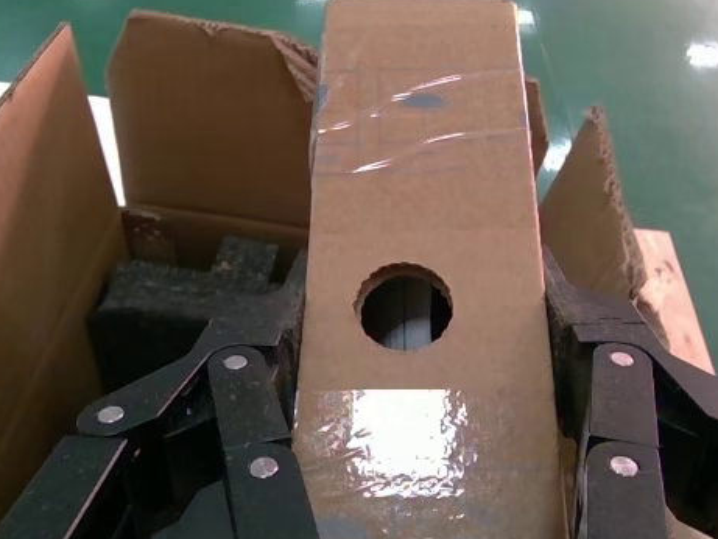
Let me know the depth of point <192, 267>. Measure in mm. Approx. 520 mm
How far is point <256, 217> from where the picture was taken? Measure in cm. Approx. 48 cm
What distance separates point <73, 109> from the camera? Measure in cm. Approx. 39 cm
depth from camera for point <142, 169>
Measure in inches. Approx. 18 in
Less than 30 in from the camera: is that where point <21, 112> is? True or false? True
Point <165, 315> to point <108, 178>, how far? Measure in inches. Approx. 4 in
